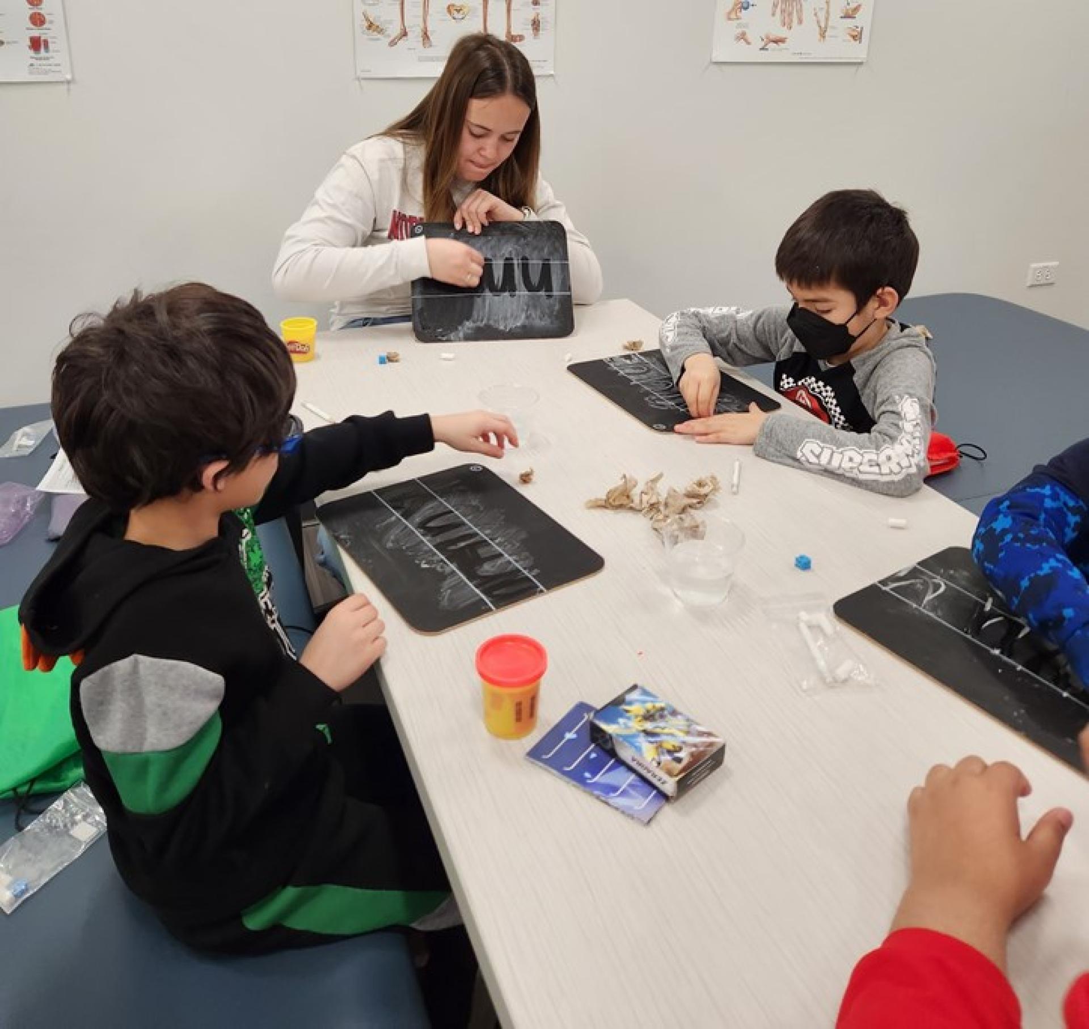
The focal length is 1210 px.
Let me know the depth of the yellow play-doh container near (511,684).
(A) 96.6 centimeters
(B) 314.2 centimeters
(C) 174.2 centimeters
A
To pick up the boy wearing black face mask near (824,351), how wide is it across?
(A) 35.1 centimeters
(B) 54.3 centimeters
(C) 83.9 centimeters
A
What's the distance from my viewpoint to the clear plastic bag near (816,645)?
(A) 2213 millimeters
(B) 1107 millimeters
B
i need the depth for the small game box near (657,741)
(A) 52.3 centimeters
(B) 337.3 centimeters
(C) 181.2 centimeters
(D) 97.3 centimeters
D
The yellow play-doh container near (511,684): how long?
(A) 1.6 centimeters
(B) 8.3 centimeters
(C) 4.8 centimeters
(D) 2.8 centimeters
B
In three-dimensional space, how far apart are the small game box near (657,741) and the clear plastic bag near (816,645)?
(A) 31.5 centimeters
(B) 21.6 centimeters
B
